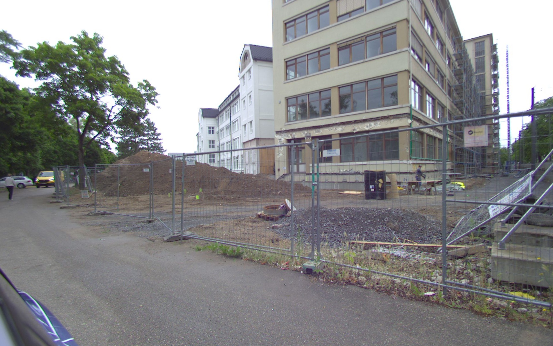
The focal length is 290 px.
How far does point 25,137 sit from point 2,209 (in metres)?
19.1

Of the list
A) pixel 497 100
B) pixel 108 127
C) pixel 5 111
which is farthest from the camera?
pixel 497 100

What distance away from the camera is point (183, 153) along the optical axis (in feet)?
21.7

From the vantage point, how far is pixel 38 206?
15090mm

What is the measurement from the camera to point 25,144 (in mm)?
28908

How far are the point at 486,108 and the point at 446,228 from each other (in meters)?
69.7

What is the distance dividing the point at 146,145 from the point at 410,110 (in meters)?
71.2

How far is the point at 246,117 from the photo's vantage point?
44568mm

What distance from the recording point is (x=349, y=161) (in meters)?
25.4

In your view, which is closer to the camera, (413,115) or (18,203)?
(18,203)

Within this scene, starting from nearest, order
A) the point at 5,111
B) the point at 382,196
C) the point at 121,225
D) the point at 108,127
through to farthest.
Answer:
1. the point at 121,225
2. the point at 382,196
3. the point at 108,127
4. the point at 5,111

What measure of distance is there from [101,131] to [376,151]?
29.3 metres

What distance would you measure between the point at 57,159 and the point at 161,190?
5113 cm

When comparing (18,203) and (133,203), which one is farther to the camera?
(18,203)

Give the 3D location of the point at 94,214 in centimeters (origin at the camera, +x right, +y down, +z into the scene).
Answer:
(-704, 165, 1137)

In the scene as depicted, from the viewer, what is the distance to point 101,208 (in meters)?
13.3

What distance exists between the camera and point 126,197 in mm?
18342

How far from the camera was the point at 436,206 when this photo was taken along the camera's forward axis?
39.5ft

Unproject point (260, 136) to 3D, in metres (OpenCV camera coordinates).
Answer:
(-1.68, -5.02, 41.86)

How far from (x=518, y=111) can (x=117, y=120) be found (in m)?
21.9

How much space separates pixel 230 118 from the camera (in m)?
67.5

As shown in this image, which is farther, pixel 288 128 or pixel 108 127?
pixel 288 128

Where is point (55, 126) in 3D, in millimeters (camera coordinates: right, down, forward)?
(-14886, -3059, 19751)
